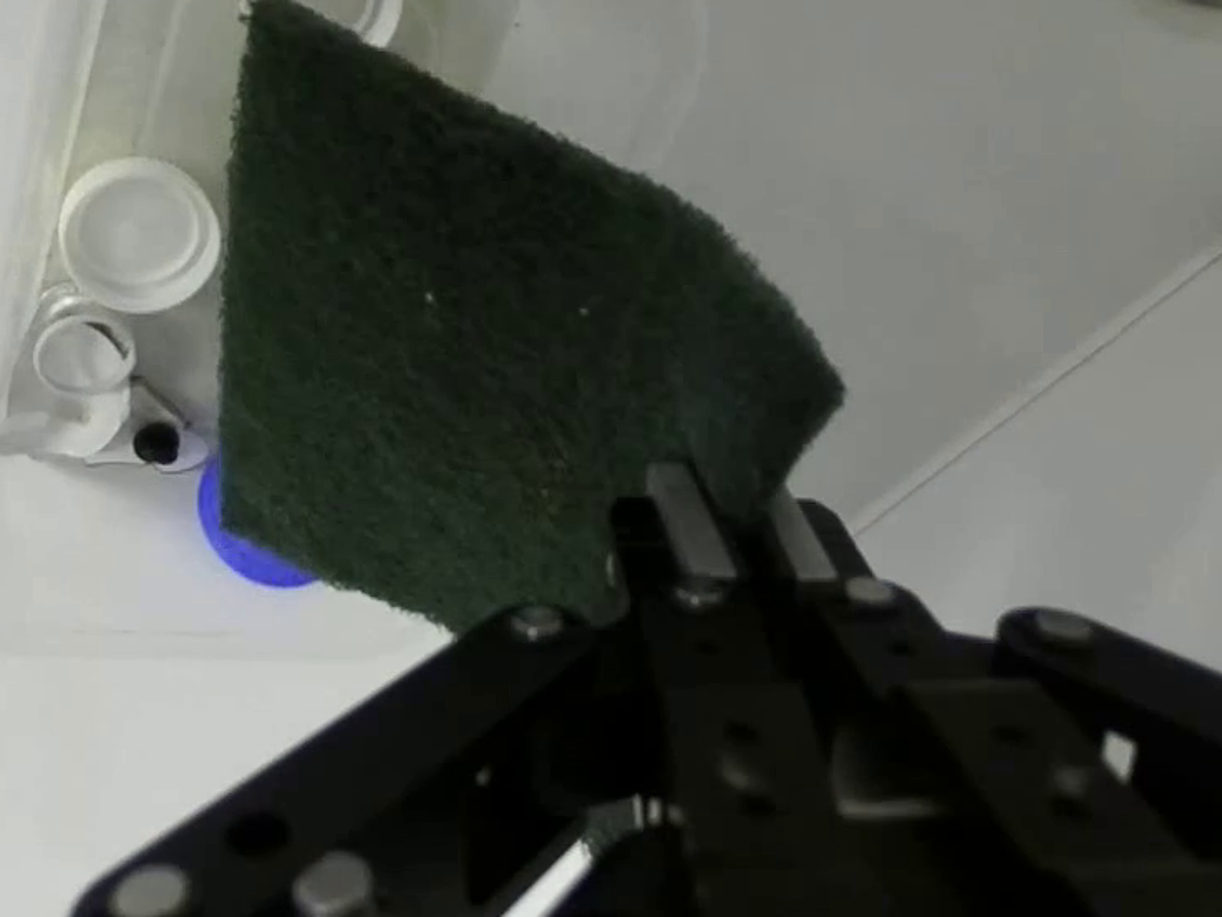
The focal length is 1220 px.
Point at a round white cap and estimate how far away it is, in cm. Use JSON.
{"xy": [138, 216], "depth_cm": 25.8}
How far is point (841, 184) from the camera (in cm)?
35.5
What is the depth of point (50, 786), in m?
0.352
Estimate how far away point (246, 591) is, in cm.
34.2
